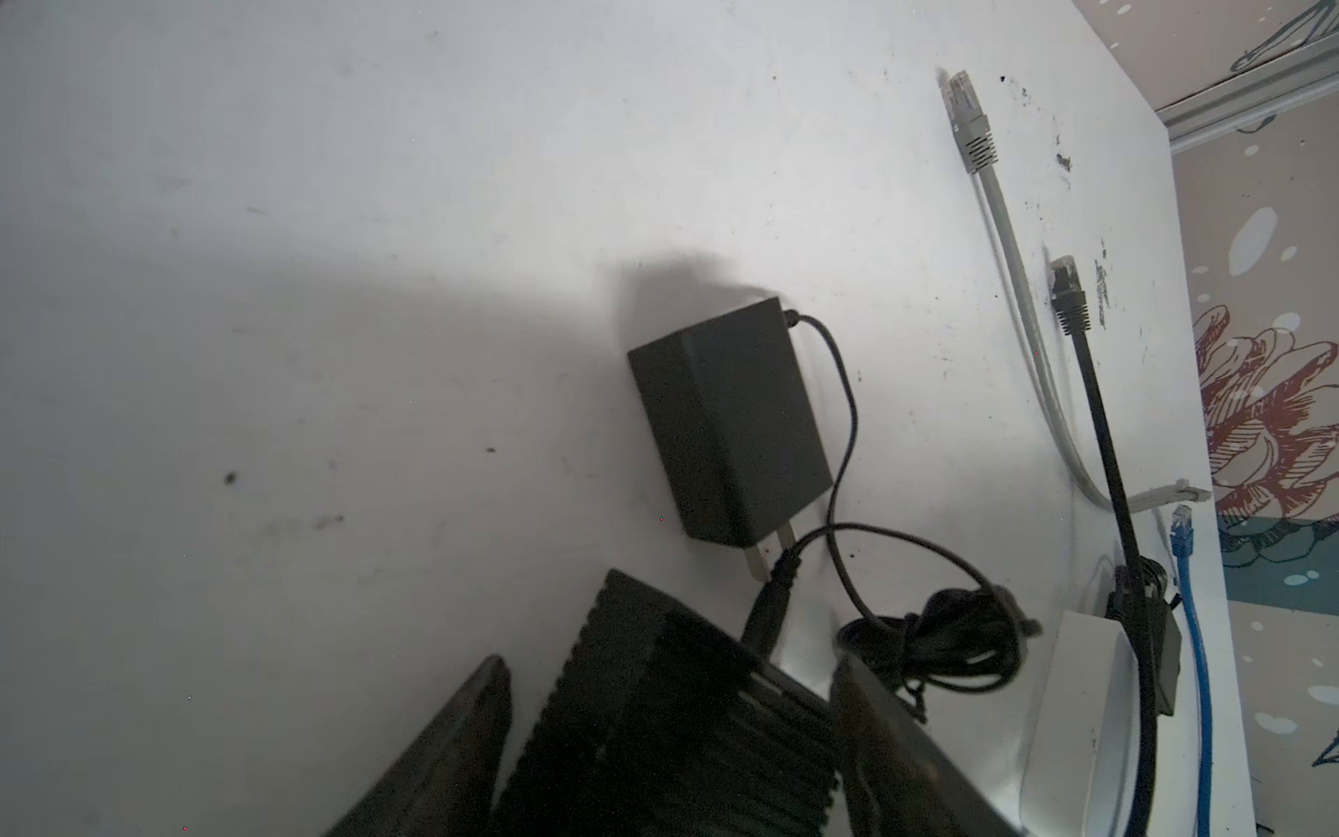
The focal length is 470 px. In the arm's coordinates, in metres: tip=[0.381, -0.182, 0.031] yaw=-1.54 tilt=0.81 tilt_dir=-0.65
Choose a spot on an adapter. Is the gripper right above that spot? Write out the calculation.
Adapter: pixel (727, 420)
Where the gripper would land: (662, 680)
Gap right in the image ≈ 0.015 m
Gap up in the image ≈ 0.050 m
Image right, in the arm's axes = (cos(yaw), sin(yaw)) = (cos(-1.54), sin(-1.54)) = (0.031, -1.000)
Image up, in the arm's axes = (-sin(yaw), cos(yaw)) = (1.000, 0.031)
Move = gap right × image right + gap up × image up = 0.015 × (0.031, -1.000) + 0.050 × (1.000, 0.031) = (0.050, -0.013) m
New position = tip + move = (0.381, -0.182) + (0.050, -0.013) = (0.431, -0.195) m
Distance to move = √(0.050² + (-0.013)²) = 0.052 m
Lined up (within 0.02 m)? 0.052 ≥ 0.02, so no
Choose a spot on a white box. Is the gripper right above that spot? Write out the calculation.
White box: pixel (1072, 696)
Where the gripper would land: (662, 680)
Gap right in the image ≈ 0.239 m
Gap up in the image ≈ -0.059 m
Image right, in the arm's axes = (cos(yaw), sin(yaw)) = (cos(-1.54), sin(-1.54)) = (0.031, -1.000)
Image up, in the arm's axes = (-sin(yaw), cos(yaw)) = (1.000, 0.031)
Move = gap right × image right + gap up × image up = 0.239 × (0.031, -1.000) + (-0.059) × (1.000, 0.031) = (-0.052, -0.241) m
New position = tip + move = (0.381, -0.182) + (-0.052, -0.241) = (0.329, -0.423) m
Distance to move = √((-0.052)² + (-0.241)²) = 0.247 m
Lined up (within 0.02 m)? 0.247 ≥ 0.02, so no
